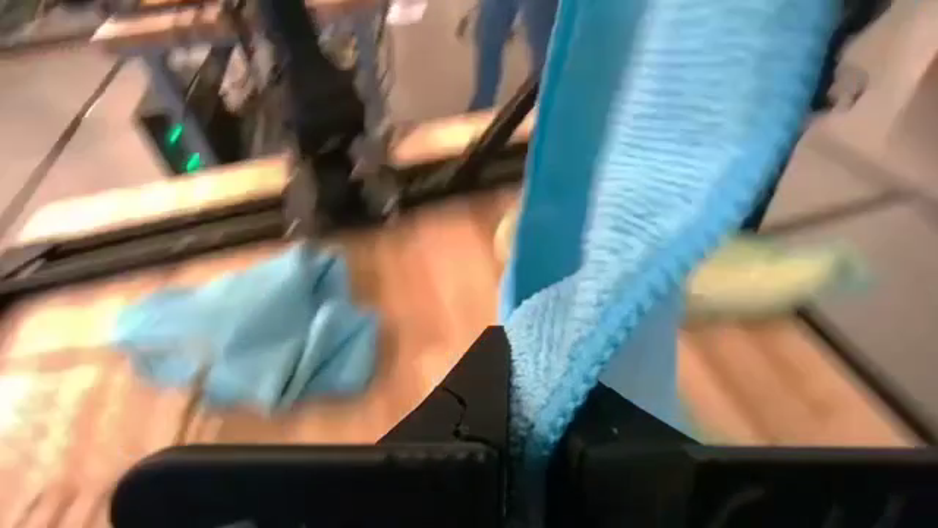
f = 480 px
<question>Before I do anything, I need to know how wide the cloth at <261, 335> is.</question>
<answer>roughly 189 mm</answer>
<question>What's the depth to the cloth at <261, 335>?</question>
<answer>roughly 382 mm</answer>
